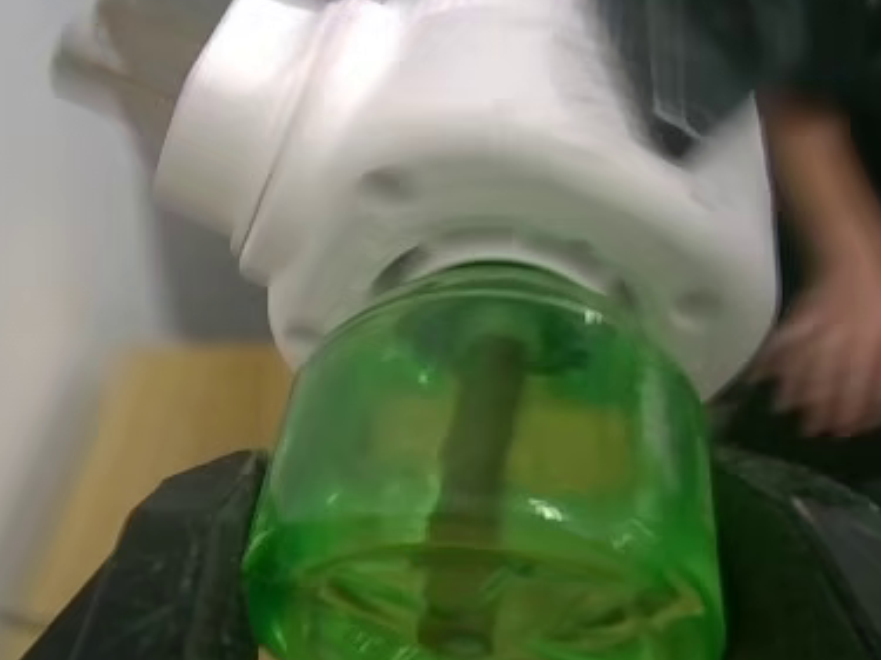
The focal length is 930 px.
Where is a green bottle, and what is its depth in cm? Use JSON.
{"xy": [485, 553], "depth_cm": 7.1}
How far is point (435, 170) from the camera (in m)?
0.092
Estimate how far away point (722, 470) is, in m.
0.084
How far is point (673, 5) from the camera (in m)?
0.090
